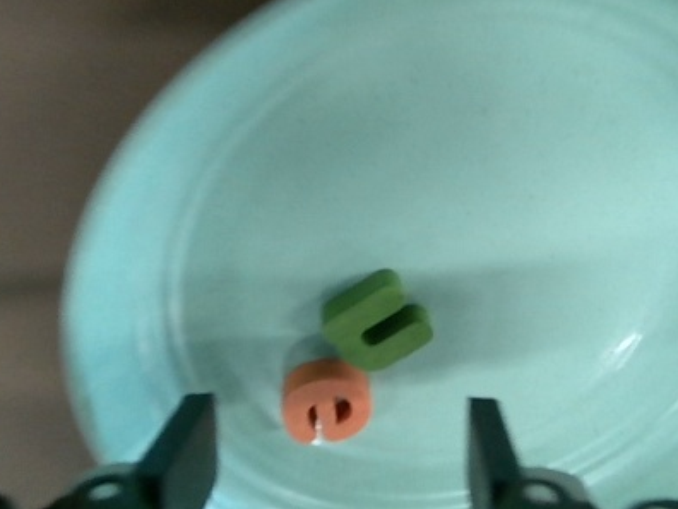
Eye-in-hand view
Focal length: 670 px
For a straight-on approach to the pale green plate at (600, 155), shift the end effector 2.5 inches right and 2.6 inches up.
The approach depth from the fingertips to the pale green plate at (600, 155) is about 0.3 inches.
